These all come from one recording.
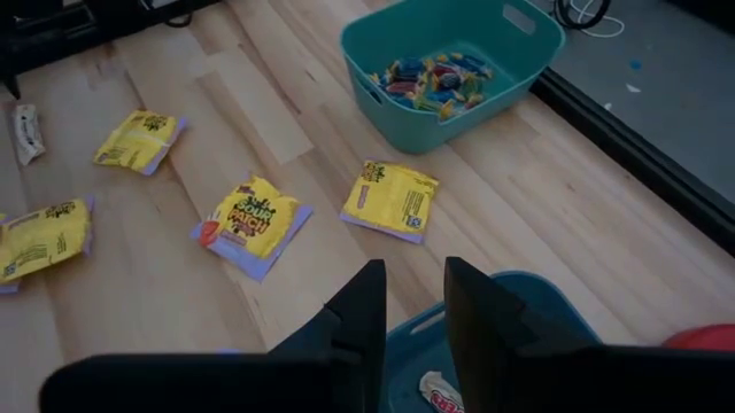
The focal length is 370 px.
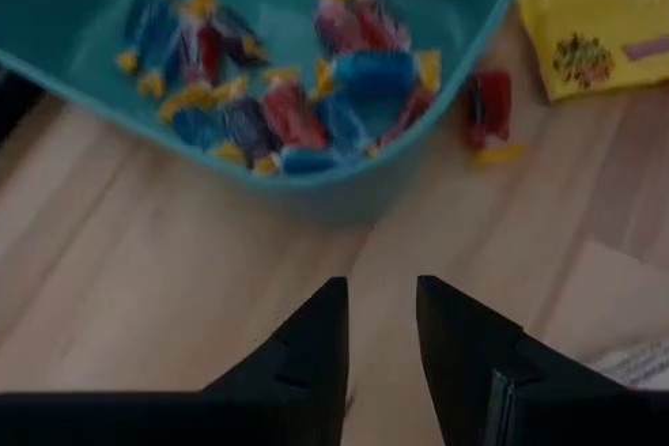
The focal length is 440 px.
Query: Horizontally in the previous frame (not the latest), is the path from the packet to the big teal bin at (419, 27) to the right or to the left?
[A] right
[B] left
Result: [A]
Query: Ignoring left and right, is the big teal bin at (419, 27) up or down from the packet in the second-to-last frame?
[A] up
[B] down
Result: [A]
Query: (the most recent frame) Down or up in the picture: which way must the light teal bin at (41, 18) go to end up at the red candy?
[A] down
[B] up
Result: [A]
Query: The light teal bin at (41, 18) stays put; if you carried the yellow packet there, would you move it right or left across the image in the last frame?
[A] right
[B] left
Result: [B]
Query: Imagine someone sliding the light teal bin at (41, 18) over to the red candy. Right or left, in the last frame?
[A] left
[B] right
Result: [B]
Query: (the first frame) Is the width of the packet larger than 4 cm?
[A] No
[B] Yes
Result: [B]
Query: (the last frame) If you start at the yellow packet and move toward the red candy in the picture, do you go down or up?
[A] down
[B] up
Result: [A]
